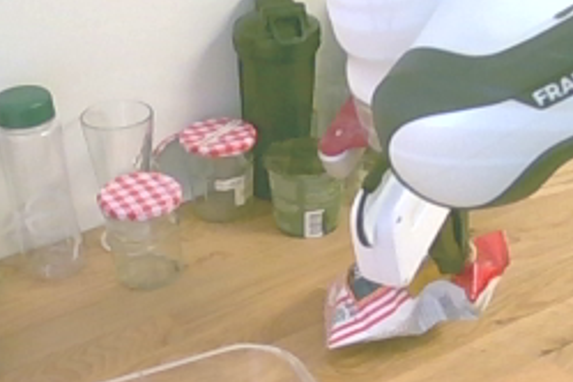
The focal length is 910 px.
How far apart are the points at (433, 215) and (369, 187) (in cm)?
8.2
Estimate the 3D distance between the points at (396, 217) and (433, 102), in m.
0.165
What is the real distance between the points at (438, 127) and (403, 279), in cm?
20.5
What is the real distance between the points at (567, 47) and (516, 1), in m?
0.081
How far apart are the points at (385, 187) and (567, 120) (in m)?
0.200
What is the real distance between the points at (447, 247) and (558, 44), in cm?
33.8
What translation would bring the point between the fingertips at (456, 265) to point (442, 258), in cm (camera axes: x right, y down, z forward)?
-1.7, -0.4, -2.1
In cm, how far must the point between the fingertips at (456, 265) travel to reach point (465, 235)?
3.9
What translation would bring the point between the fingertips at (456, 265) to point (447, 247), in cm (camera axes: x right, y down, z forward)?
-2.0, -1.2, -4.5
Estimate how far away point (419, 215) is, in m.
0.633
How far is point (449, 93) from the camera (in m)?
0.437
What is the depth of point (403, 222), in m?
0.613
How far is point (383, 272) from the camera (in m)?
0.637
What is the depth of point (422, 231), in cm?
64.3
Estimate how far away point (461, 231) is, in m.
0.723
